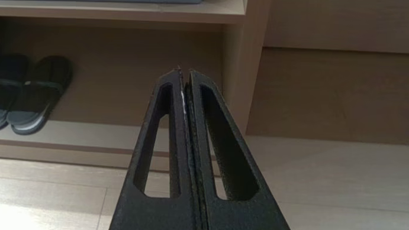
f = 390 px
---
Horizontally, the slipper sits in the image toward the left.
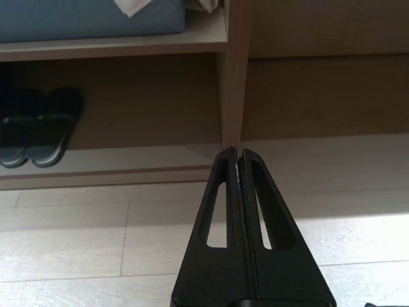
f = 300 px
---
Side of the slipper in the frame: left.
